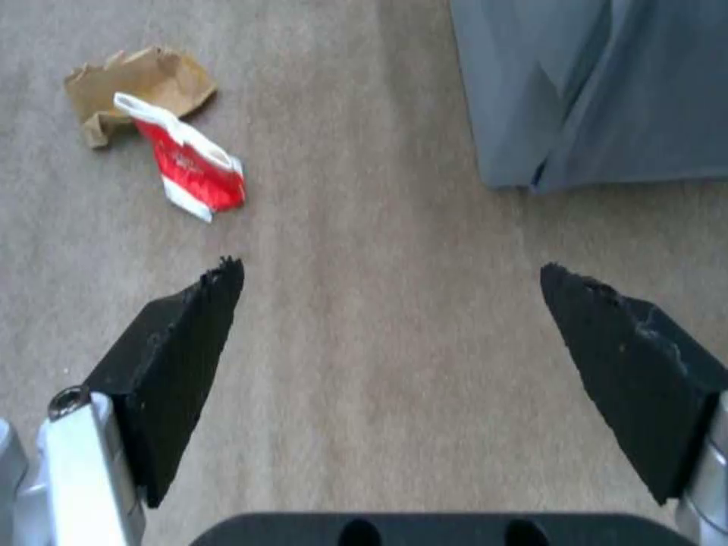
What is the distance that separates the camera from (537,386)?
42.6cm

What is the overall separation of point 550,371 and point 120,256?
54.2 centimetres

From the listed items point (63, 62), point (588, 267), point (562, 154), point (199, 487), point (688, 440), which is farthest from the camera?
point (63, 62)

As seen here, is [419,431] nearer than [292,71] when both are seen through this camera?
Yes

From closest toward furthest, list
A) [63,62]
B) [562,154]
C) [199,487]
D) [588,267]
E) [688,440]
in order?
[688,440] < [562,154] < [199,487] < [588,267] < [63,62]

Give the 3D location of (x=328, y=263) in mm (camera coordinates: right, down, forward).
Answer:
(-46, -11, 470)

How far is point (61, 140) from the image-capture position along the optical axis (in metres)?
0.523

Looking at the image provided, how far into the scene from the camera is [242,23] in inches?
23.41

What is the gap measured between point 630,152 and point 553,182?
0.062m

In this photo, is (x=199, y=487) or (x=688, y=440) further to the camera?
(x=199, y=487)

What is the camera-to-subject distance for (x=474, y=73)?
492 millimetres

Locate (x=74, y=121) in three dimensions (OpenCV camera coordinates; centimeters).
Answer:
(-42.3, -16.7, 53.4)

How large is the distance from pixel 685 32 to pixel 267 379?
424 millimetres

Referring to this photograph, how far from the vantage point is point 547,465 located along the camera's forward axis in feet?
1.317

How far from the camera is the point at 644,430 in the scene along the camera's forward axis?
3.27 inches

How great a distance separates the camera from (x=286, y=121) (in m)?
0.536

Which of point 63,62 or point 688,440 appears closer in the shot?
point 688,440

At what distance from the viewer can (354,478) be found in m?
0.396

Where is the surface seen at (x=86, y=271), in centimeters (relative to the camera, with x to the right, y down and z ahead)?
(-35.3, -0.4, 46.5)

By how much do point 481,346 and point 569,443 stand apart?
0.121 meters

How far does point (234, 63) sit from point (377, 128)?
23.9cm

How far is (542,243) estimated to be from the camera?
18.90 inches

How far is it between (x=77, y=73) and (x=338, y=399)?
0.450 metres
